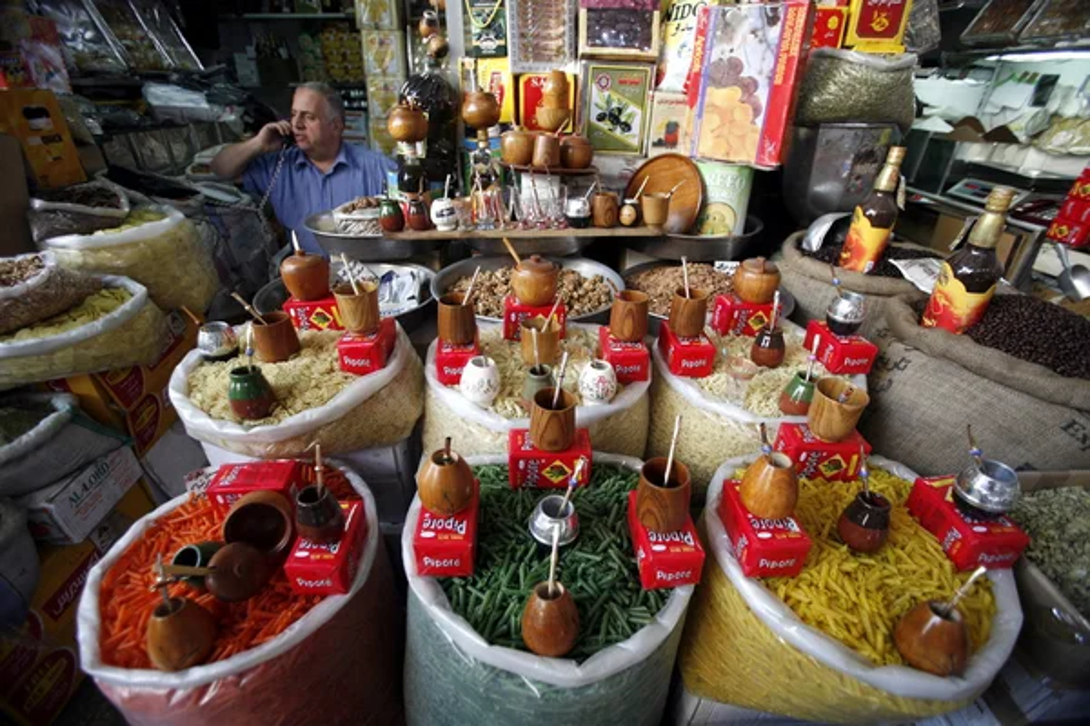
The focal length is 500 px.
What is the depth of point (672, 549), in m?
1.00
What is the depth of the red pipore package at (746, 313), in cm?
169.1
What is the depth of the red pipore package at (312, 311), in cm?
157.0
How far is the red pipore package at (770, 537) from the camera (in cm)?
101.0
